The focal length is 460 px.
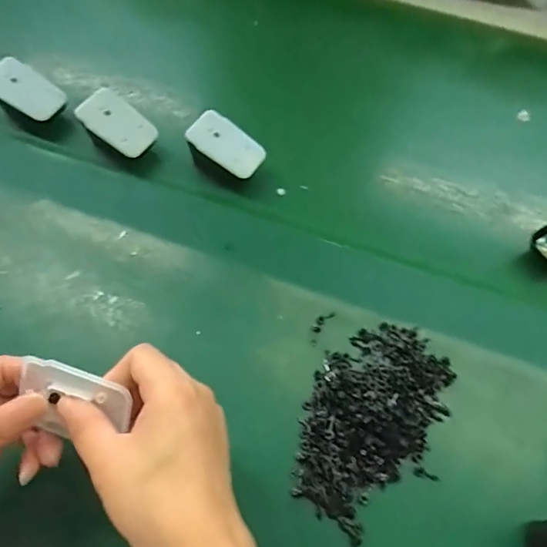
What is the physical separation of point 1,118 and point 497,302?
0.50 metres

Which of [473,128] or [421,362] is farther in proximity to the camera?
[473,128]

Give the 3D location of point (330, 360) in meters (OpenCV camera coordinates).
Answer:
(0.045, 0.068, 0.355)

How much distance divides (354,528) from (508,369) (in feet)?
0.58

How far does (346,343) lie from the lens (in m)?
0.36

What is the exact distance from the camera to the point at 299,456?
1.052 feet

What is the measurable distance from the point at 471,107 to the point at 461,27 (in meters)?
0.18

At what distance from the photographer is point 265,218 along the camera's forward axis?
0.44 metres

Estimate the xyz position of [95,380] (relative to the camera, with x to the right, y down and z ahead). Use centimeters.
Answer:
(-9.9, 5.9, 25.4)

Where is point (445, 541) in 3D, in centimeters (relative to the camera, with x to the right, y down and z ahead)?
(11.7, 18.3, 31.0)

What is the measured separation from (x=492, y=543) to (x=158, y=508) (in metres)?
0.24

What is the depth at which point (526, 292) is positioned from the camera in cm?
41.6

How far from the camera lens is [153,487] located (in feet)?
0.68

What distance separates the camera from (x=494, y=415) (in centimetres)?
34.7

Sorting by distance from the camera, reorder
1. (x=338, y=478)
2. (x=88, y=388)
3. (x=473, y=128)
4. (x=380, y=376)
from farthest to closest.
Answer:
(x=473, y=128), (x=380, y=376), (x=338, y=478), (x=88, y=388)

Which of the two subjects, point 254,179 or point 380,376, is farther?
point 254,179

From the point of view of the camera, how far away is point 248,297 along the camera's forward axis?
0.37 metres

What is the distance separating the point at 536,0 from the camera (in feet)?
1.81

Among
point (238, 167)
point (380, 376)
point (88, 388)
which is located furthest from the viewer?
point (238, 167)

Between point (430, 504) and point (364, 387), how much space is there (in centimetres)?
8.9

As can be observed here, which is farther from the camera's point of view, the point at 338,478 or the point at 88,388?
the point at 338,478

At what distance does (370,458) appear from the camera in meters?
0.32

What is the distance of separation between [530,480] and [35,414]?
1.086 ft
